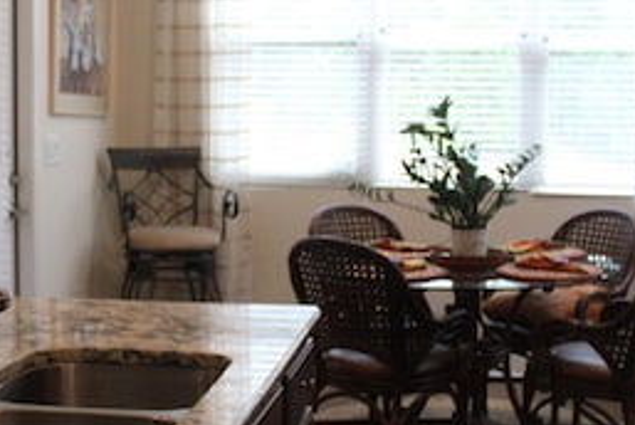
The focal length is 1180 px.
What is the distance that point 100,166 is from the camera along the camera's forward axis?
5.90 metres

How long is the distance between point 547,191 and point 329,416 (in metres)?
1.74

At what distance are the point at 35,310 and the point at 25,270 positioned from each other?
2.48 meters

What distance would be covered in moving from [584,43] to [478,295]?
81.5 inches

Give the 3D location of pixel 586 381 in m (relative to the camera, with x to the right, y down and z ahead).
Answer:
(0.91, 0.57, 4.03)

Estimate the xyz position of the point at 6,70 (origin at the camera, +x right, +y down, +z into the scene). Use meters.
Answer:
(-1.30, -0.59, 4.87)

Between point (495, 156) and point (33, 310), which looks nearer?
point (33, 310)

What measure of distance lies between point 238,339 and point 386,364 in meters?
1.82

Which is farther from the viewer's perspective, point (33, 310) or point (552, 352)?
point (552, 352)

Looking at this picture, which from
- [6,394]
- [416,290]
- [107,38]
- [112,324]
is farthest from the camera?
[107,38]

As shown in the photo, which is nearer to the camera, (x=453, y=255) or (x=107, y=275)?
(x=453, y=255)

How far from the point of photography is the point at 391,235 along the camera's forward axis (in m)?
5.19

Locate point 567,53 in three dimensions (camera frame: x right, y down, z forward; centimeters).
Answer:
(124, -79, 598)

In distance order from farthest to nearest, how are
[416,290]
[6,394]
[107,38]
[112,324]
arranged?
[107,38] → [416,290] → [112,324] → [6,394]

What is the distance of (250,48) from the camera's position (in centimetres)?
606

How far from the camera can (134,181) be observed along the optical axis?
6.08 metres

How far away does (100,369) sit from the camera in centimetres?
221

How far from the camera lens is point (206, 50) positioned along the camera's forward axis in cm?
601

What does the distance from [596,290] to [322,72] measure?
2.35 m

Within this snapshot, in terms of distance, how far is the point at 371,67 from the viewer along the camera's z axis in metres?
6.06

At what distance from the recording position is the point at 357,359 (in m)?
4.18

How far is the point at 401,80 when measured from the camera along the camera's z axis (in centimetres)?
606

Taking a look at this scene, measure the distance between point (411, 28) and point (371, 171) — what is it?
753 millimetres
